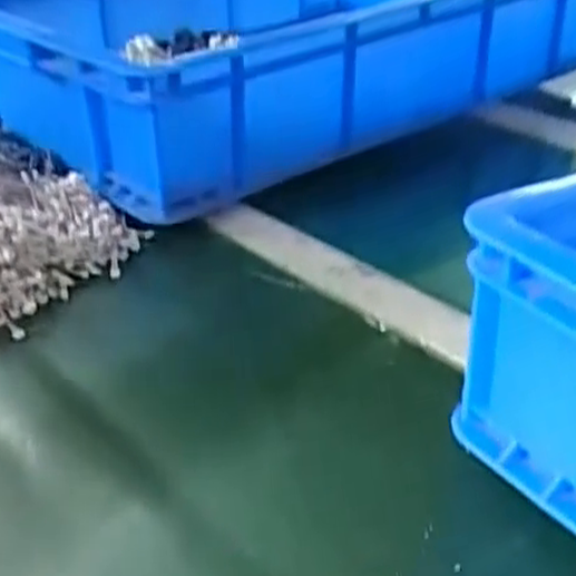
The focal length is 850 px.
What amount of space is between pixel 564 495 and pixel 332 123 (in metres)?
0.379

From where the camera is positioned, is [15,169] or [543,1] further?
[543,1]

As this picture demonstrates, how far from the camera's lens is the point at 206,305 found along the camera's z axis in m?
0.585

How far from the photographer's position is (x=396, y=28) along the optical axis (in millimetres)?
704

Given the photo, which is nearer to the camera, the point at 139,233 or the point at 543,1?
the point at 139,233

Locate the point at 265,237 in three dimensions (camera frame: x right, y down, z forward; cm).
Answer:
(-1.6, -3.6, 62.7)

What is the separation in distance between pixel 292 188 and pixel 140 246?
14.0cm

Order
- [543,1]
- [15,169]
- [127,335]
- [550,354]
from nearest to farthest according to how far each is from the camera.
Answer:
[550,354], [127,335], [15,169], [543,1]

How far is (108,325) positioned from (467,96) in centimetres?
44.9

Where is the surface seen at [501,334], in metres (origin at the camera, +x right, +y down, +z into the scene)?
(0.093, 0.021, 0.375)

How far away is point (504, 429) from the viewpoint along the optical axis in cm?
39.9

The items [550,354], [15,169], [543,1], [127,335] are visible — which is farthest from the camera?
[543,1]

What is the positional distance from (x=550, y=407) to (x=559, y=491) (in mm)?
39

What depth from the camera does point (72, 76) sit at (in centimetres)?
65.5

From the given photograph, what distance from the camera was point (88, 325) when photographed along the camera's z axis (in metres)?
0.588

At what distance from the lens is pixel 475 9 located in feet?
2.532

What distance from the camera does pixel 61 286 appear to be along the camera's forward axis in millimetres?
593

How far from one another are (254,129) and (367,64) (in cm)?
12.6

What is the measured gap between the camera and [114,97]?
2.054 feet

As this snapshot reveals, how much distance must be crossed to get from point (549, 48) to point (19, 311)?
0.581 metres

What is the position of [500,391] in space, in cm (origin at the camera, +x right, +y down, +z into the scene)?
(9.8, 4.8, 39.3)

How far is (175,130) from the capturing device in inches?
24.35
